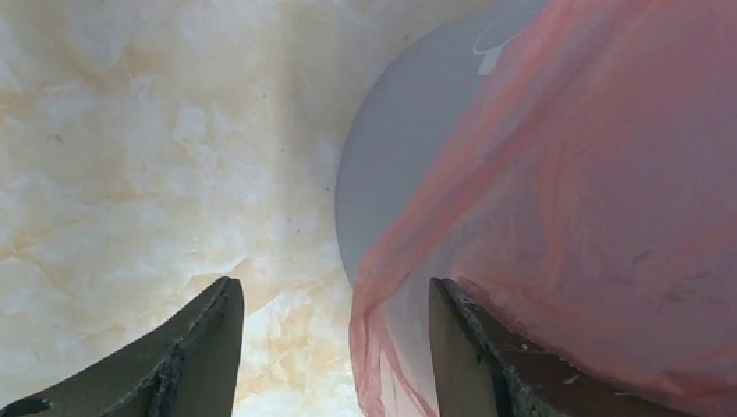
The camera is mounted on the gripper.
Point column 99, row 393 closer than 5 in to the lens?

Yes

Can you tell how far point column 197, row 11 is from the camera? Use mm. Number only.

252

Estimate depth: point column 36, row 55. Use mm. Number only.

232

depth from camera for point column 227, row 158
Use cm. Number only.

26.7

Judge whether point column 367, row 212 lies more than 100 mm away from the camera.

Yes

